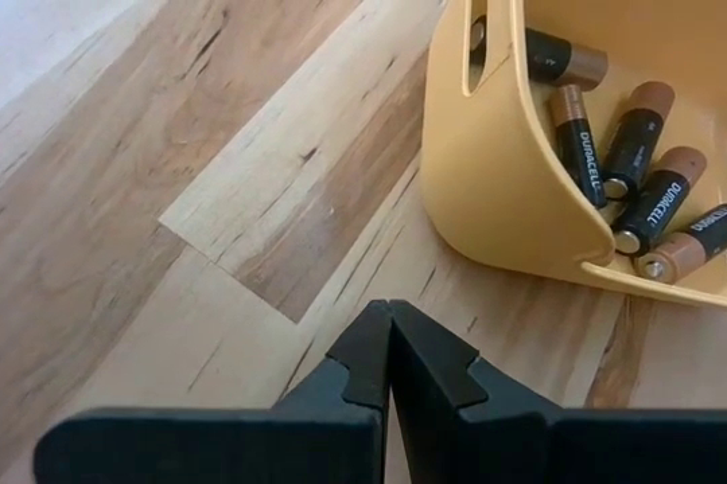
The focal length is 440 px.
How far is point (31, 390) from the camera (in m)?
0.093
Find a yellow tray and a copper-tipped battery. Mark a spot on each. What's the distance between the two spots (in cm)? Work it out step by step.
Yellow tray: at (513, 215), depth: about 8.8 cm
Copper-tipped battery: at (692, 246), depth: about 13.7 cm
Offset across the image: about 7.6 cm
Depth offset = 13.7 - 8.8 = 4.9 cm
Distance = sqrt(offset across the image^2 + depth offset^2) = sqrt(7.6^2 + 4.9^2) = 9.0 cm
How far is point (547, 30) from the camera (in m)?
0.150
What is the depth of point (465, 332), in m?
0.129
